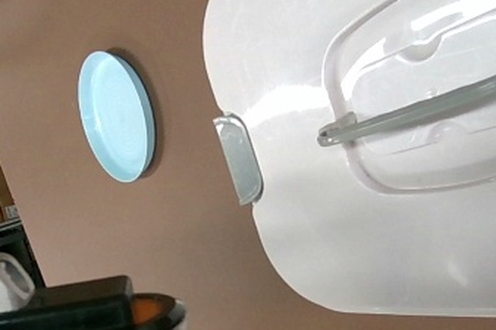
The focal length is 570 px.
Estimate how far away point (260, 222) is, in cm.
40.4
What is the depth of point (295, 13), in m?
0.323
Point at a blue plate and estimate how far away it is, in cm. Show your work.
Position in the image: (116, 109)
Edge pixels: (96, 52), (137, 177)
Size in the image = √((137 - 96)² + (177 - 52)²) = 132 px
True size ≈ 18.2 cm
Distance = focal length × true size / size in the image = 570 × 18.2 / 132 = 78.6 cm
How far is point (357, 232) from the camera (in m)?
0.342
